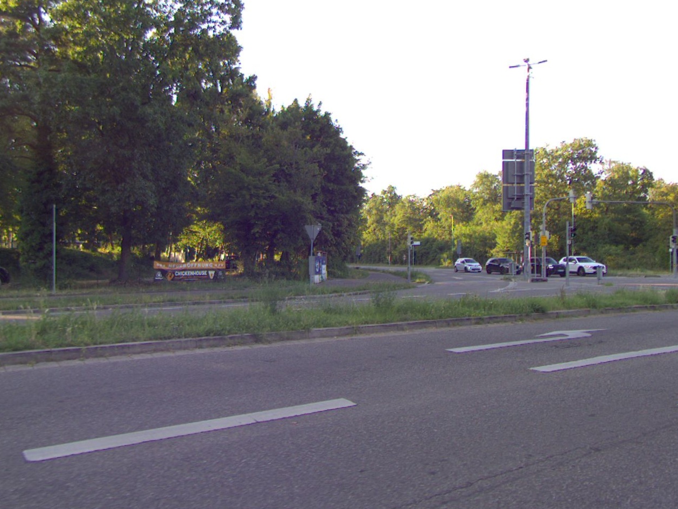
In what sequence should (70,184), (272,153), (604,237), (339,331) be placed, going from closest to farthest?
(339,331) → (70,184) → (272,153) → (604,237)

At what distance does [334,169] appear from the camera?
44.7m

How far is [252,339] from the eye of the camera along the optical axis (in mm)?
8204

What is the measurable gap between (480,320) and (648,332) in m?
2.82

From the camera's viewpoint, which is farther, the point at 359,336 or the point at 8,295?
the point at 8,295

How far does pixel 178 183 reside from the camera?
81.8 ft

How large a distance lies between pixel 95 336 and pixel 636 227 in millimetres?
89911

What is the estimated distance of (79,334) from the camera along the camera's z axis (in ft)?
22.6

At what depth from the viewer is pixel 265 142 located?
31.8 metres

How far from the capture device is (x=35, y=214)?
71.6 ft

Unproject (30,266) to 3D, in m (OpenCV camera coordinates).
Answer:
(-13.99, 0.53, 22.52)

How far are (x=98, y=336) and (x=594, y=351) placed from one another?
7.06m

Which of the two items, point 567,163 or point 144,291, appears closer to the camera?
point 144,291

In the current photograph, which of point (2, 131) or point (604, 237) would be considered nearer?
point (2, 131)

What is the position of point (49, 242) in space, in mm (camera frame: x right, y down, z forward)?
(-12720, -492, 21963)

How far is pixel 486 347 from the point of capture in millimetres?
8234

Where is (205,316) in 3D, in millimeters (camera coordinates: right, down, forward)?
(-2168, 967, 8368)

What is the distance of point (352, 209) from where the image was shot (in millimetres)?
49740

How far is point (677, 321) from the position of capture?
12.1 m

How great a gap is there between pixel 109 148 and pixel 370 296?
14.3 m

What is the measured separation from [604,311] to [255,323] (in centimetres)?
896

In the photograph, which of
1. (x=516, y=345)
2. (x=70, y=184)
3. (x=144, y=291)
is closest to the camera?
(x=516, y=345)

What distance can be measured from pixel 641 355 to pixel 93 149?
1812cm
